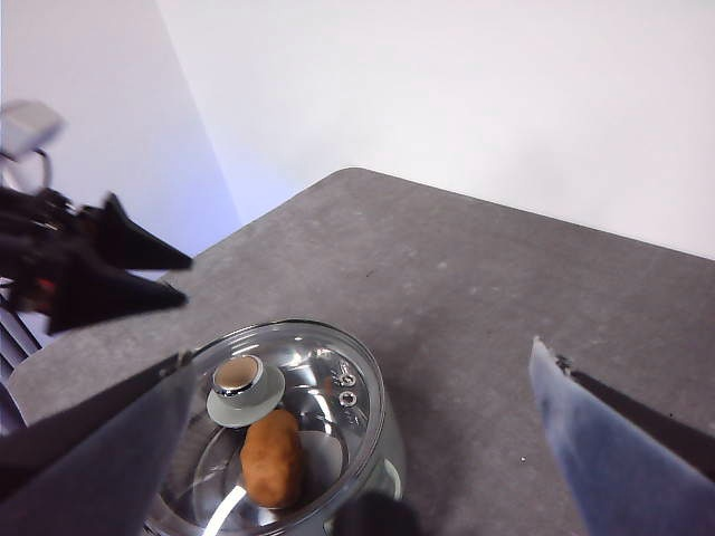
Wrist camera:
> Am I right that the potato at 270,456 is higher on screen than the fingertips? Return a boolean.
False.
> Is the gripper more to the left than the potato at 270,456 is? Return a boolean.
False
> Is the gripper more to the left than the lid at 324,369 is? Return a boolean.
False
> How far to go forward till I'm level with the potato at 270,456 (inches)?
Roughly 10.0 inches.
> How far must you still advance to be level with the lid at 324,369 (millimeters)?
346 millimeters.
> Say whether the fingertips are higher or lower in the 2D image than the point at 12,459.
Higher.
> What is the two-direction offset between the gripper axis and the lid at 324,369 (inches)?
Left: 1.7 inches; down: 8.8 inches.
